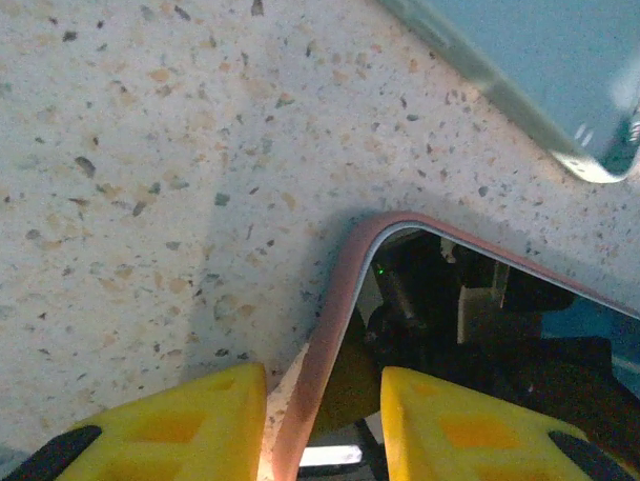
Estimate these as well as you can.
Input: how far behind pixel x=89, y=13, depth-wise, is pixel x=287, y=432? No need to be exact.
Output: 2 cm
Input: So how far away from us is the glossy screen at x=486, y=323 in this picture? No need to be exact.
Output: 11 cm
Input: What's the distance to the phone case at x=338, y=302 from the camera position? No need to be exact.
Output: 9 cm
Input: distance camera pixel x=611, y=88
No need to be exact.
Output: 13 cm
